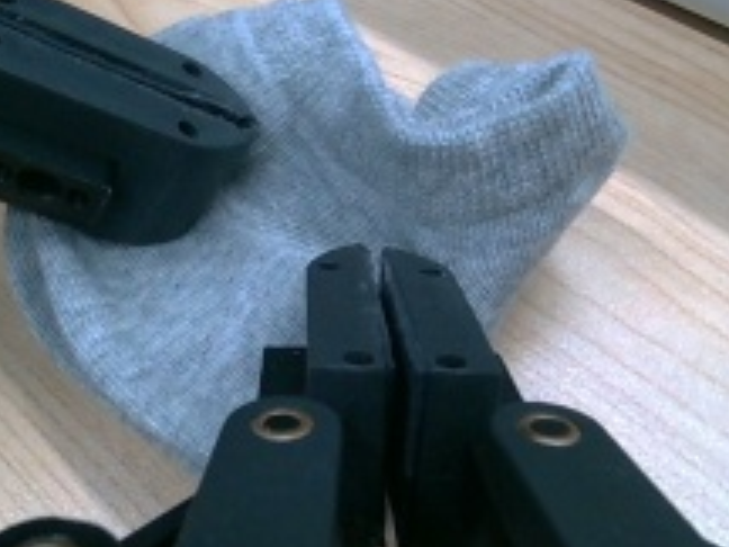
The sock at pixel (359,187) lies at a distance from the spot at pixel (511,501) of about 5.0 cm.
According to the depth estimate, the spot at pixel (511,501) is 6.4 cm from the camera.
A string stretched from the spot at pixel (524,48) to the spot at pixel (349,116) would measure 7.6 cm.
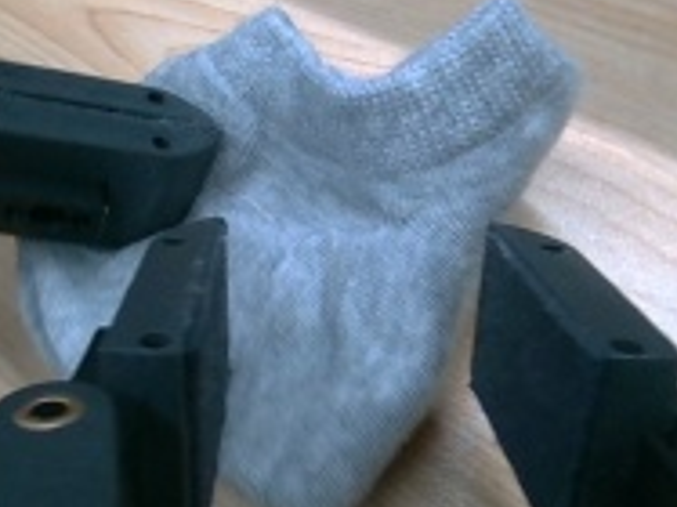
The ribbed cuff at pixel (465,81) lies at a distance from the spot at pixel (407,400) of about 4.1 cm.
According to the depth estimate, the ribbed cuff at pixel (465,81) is 10.0 cm from the camera.
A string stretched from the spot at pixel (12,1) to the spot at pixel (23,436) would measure 17.5 cm.
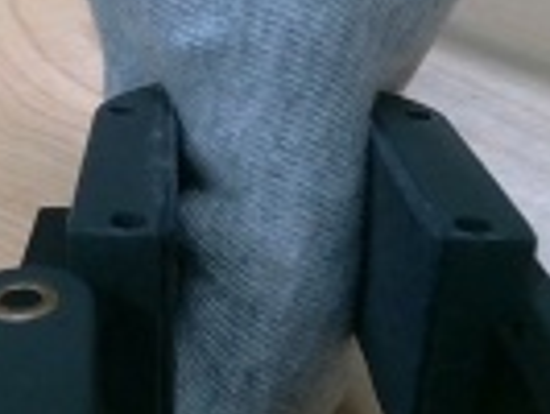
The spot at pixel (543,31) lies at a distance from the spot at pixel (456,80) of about 1.6 cm.
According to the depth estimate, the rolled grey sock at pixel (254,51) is 8.7 cm from the camera.
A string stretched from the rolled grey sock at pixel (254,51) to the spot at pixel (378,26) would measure 1.3 cm.
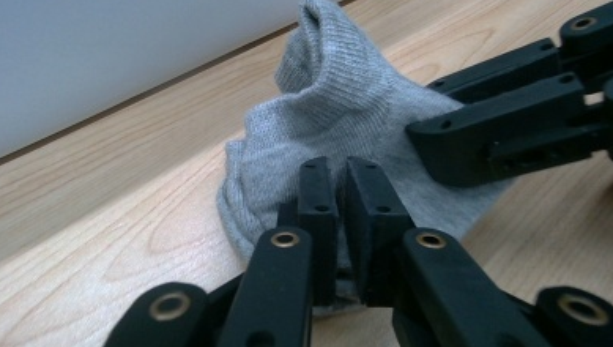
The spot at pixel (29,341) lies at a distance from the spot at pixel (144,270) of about 3.5 cm.
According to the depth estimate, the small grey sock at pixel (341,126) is 8.9 cm from the camera.
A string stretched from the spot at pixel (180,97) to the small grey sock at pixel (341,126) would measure 9.7 cm.
